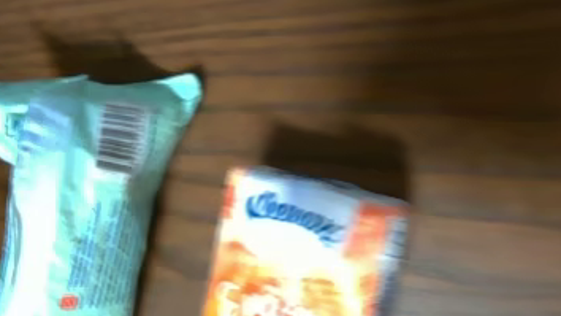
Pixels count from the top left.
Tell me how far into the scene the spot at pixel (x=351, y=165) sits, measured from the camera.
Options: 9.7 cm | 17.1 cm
17.1 cm
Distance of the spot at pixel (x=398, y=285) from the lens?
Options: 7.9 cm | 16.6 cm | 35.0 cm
16.6 cm
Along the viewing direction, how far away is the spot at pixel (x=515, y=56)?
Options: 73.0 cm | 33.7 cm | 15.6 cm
15.6 cm
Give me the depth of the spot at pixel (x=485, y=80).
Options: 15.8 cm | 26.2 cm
15.8 cm
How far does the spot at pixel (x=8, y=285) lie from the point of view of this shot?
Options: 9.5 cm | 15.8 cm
15.8 cm
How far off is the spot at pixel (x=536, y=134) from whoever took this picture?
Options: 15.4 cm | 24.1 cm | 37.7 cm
15.4 cm
